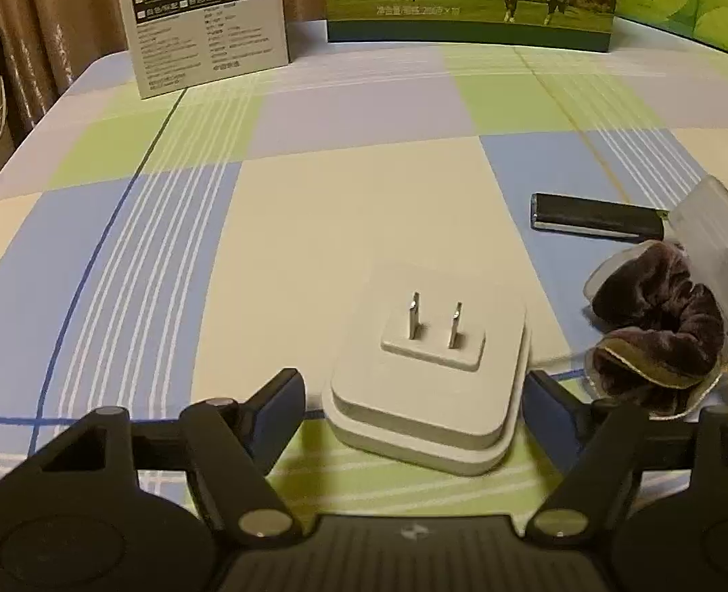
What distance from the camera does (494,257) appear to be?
222 millimetres

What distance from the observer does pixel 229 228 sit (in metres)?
0.248

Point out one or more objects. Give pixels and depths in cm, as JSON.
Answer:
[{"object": "smooth white plug adapter", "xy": [435, 368], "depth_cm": 15.2}]

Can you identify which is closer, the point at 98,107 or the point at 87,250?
the point at 87,250

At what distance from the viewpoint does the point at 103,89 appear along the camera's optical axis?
15.70 inches

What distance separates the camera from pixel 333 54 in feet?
1.320

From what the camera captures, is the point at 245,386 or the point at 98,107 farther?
the point at 98,107

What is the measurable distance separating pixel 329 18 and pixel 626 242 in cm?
33.3

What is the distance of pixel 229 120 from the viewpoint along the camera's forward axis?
32.9cm

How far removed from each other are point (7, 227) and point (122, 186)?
0.087 meters

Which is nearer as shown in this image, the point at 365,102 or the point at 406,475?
the point at 406,475

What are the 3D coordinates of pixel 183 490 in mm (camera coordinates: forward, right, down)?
(152, -61, 65)

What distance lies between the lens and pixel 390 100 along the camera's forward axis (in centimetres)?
33.4

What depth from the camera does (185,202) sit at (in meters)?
0.265

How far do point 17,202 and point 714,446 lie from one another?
377mm

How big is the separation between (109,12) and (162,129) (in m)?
1.113

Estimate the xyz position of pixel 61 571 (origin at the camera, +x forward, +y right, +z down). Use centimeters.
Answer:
(4.8, -3.9, 3.5)

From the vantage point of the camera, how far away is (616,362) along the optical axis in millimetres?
158
